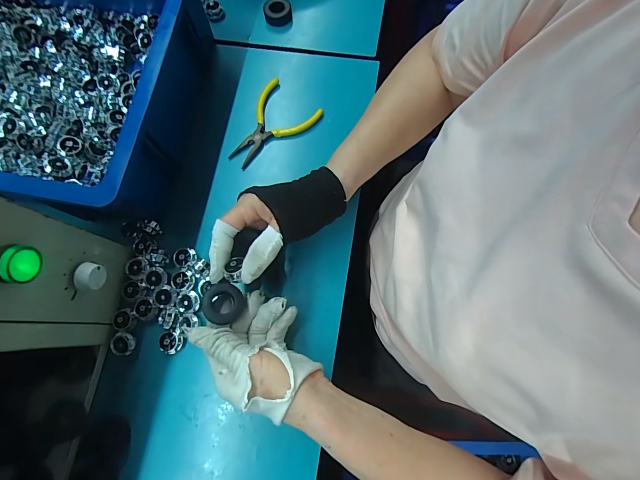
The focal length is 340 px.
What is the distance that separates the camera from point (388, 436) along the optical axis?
0.29 meters

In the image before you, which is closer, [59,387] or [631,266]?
[631,266]

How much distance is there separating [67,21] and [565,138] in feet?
1.93

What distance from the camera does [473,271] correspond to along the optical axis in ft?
0.81

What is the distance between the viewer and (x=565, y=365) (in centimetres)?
18.6

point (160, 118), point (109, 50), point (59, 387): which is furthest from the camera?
point (109, 50)

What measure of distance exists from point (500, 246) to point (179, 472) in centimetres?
36.0

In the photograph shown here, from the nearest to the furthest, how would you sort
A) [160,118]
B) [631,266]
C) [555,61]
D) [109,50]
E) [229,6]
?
[631,266], [555,61], [160,118], [109,50], [229,6]

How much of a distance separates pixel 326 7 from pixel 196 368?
519mm

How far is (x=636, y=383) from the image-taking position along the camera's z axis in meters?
0.16

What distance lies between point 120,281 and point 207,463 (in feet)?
0.68

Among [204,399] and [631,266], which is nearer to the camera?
[631,266]

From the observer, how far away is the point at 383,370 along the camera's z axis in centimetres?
49.0

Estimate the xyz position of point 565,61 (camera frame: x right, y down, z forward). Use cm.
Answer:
(14.1, -10.3, 19.3)

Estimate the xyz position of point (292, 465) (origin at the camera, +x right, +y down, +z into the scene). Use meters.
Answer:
(-0.026, 0.213, 0.318)

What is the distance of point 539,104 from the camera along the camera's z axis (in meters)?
0.21

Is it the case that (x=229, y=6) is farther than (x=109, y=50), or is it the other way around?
(x=229, y=6)

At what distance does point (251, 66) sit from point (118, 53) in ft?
0.55

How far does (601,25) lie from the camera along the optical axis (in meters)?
0.18

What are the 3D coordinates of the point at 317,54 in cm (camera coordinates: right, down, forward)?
(-0.4, -24.8, 45.0)

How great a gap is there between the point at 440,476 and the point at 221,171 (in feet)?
1.26

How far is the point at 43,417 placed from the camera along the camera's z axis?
0.33m

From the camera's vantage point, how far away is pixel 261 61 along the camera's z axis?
0.46 metres
